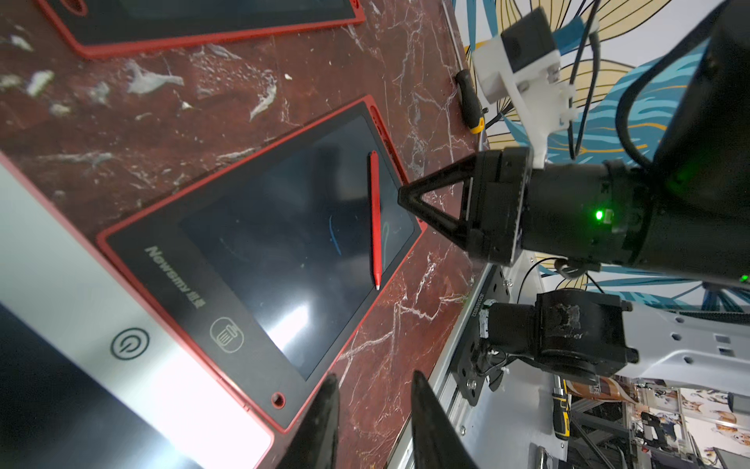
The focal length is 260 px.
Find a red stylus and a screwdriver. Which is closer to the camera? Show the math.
Red stylus: at (373, 155), depth ≈ 24.7 cm
Screwdriver: at (472, 113), depth ≈ 39.4 cm
Compare the depths: 24.7 < 39.4
Answer: red stylus
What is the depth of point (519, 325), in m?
0.33
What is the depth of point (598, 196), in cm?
14.6
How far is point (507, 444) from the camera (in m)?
0.40
